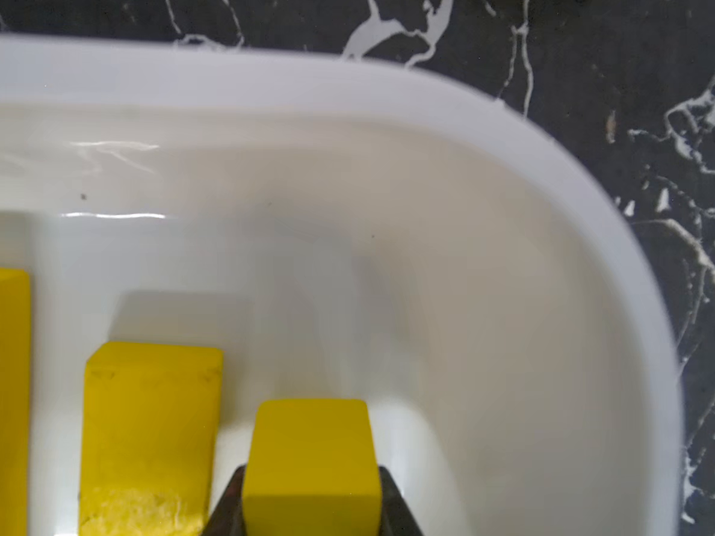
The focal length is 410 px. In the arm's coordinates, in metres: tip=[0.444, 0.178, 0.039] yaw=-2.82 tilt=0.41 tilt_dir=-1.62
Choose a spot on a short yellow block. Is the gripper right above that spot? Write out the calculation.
Short yellow block: at (312, 434)
Spot straight below the gripper: (317, 487)
Gap right in the picture: about -0.002 m
Gap up in the picture: about 0.016 m
Picture right, in the arm's axes = (cos(yaw), sin(yaw)) = (cos(-2.82), sin(-2.82)) = (-0.949, -0.316)
Picture up, in the arm's axes = (-sin(yaw), cos(yaw)) = (0.316, -0.949)
Move = gap right * picture right + gap up * picture up = -0.002 * (-0.949, -0.316) + 0.016 * (0.316, -0.949) = (0.007, -0.015) m
Goal = tip + move = (0.444, 0.178) + (0.007, -0.015) = (0.451, 0.163) m
Length of the move = sqrt(0.007^2 + (-0.015)^2) = 0.017 m
Lined up (within 0.02 m)? 0.017 < 0.02, so yes
